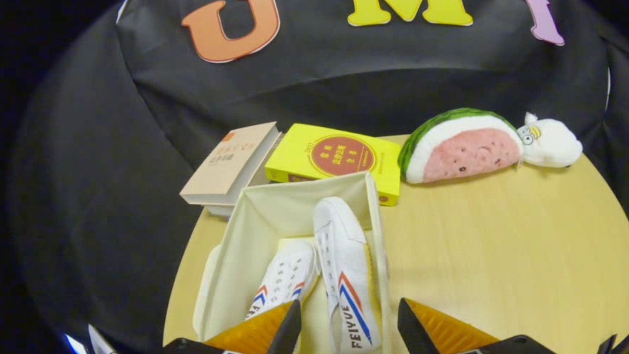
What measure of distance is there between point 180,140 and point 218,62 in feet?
1.24

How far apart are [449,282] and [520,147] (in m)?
0.39

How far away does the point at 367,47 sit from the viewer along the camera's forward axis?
1.690ft

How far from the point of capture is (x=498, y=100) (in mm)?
513

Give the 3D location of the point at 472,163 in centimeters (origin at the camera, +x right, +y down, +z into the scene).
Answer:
(30.3, -4.0, 37.3)

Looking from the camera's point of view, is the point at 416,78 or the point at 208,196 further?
the point at 416,78

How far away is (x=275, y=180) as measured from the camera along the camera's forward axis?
45.9cm

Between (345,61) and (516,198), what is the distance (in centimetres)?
57.4

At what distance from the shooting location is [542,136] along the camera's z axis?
1.080 feet

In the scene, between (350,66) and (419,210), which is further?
(350,66)

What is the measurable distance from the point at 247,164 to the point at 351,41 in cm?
45.0

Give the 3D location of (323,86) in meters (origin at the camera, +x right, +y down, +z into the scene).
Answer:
(0.014, -0.300, 0.618)

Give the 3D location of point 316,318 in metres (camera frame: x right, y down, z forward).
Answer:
(-0.006, 0.228, 0.269)

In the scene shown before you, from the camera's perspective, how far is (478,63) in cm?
45.1

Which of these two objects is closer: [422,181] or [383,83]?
[422,181]

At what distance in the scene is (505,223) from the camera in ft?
0.99

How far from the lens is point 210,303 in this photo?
0.642ft

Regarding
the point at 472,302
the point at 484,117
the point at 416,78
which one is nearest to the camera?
the point at 472,302

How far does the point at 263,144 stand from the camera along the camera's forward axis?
53.4cm

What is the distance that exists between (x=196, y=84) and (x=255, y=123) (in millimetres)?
274

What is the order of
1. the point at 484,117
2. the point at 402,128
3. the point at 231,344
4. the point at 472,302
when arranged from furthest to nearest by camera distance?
1. the point at 402,128
2. the point at 484,117
3. the point at 472,302
4. the point at 231,344

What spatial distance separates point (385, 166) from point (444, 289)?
283 mm

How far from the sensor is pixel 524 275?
0.21 m
